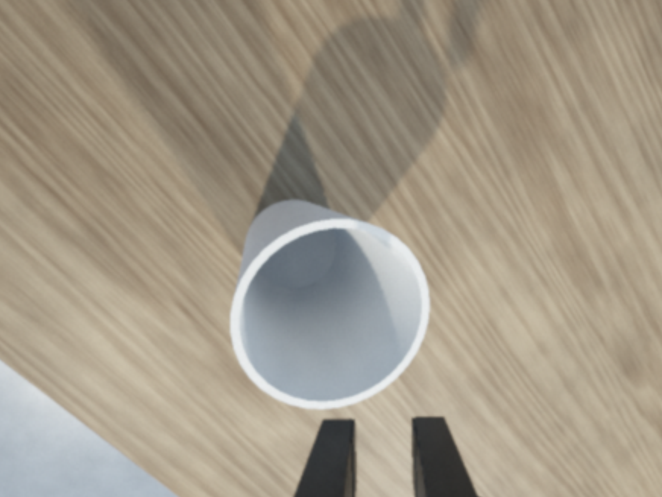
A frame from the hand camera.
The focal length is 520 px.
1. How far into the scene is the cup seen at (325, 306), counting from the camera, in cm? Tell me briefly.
Measured from the camera, the cup seen at (325, 306) is 28.4 centimeters away.
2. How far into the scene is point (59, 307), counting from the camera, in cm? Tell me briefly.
Measured from the camera, point (59, 307) is 29.0 centimeters away.
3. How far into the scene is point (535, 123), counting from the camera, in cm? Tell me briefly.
Measured from the camera, point (535, 123) is 32.0 centimeters away.
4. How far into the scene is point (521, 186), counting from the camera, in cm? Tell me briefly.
Measured from the camera, point (521, 186) is 33.0 centimeters away.
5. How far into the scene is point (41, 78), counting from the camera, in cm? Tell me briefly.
Measured from the camera, point (41, 78) is 26.2 centimeters away.
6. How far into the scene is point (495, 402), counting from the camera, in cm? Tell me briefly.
Measured from the camera, point (495, 402) is 37.0 centimeters away.
